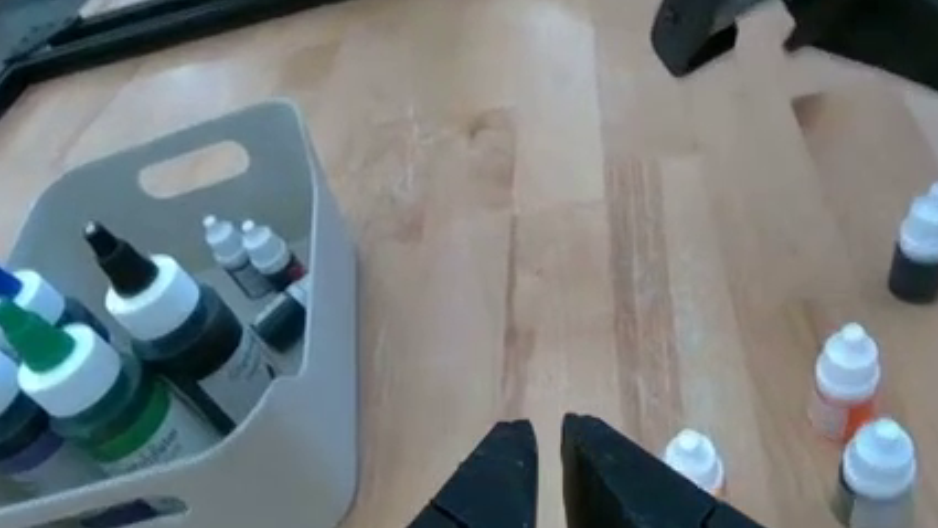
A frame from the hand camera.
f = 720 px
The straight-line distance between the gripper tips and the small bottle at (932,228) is 8 inches.
